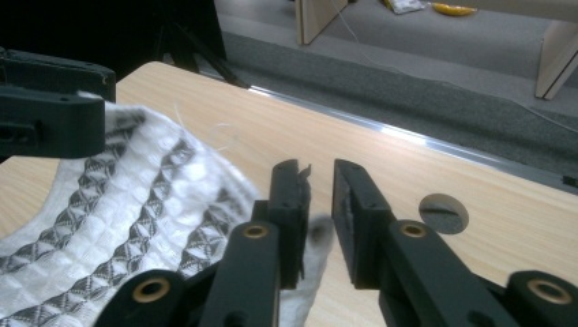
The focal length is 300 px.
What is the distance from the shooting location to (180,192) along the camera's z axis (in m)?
0.12

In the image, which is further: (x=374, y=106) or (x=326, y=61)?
(x=326, y=61)

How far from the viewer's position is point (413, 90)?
136.2 centimetres

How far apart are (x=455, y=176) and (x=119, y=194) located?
0.34 m

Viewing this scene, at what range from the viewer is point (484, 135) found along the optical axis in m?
1.17

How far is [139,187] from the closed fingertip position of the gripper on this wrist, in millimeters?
68

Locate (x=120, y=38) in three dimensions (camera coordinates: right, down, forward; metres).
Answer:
(-0.673, -0.500, 1.179)

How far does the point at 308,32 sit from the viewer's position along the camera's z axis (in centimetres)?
162.7

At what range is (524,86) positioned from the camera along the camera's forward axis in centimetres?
131.6

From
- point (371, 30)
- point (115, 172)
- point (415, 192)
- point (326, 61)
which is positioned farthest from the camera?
point (371, 30)

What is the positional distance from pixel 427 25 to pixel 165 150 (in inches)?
76.94

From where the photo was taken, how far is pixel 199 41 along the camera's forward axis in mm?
1375

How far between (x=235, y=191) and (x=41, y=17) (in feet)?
3.89

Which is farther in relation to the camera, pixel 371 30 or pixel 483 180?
pixel 371 30

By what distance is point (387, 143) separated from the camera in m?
0.38

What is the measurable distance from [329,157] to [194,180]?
27.1cm

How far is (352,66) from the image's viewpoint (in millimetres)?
1512

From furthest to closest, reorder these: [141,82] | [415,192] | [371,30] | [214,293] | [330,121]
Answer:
1. [371,30]
2. [141,82]
3. [330,121]
4. [415,192]
5. [214,293]

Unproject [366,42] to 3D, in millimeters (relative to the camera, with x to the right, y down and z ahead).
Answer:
(428, -665, 1631)

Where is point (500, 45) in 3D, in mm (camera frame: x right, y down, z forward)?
(1099, -609, 1520)

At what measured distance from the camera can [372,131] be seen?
1.289 ft

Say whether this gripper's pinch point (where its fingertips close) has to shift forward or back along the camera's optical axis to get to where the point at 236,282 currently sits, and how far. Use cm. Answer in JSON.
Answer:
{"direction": "back", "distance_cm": 6.0}

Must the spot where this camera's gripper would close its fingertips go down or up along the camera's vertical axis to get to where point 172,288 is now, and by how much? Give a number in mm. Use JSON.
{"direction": "down", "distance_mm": 16}

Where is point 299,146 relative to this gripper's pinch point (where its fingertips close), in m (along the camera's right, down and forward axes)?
(0.005, -0.029, 0.277)

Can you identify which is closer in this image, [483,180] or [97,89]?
[97,89]

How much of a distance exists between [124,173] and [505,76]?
169.9 centimetres

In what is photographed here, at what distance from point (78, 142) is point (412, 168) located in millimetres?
339
